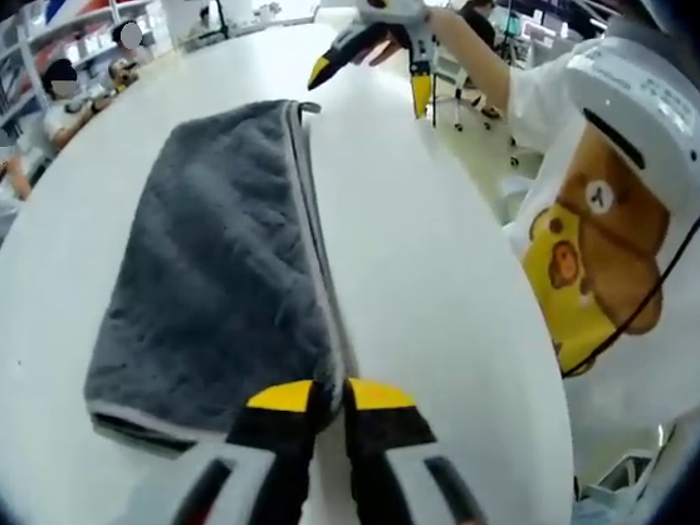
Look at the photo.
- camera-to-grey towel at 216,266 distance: 149 mm
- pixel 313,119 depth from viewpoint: 310 mm
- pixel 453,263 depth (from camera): 192 mm
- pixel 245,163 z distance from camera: 204 mm
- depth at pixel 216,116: 252 mm
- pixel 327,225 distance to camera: 212 mm
